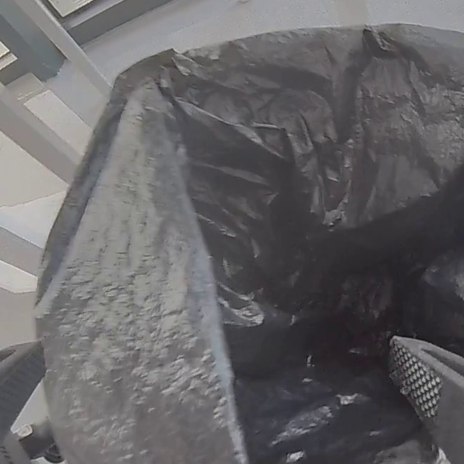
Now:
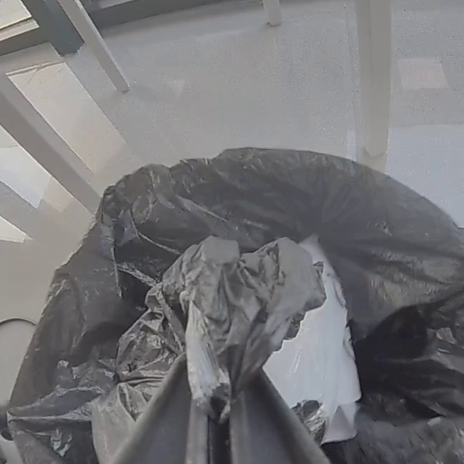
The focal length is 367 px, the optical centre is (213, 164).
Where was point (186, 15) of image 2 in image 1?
[157, 15]
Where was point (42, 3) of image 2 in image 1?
[17, 35]
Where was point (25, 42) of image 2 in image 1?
[7, 77]
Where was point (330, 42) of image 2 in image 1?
[304, 2]
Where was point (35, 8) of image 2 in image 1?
[10, 41]
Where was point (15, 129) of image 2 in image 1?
[0, 119]
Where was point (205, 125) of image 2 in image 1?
hidden
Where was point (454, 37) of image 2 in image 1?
out of view
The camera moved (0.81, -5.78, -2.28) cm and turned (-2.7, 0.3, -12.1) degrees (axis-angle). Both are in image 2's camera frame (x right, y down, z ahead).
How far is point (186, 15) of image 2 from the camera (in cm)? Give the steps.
In image 1: (157, 15)
Lens distortion: too large to triangulate
Estimated depth ~ 84.5 cm
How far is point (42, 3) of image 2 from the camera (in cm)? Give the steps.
In image 1: (17, 35)
Lens distortion: too large to triangulate
Estimated depth ~ 79.3 cm
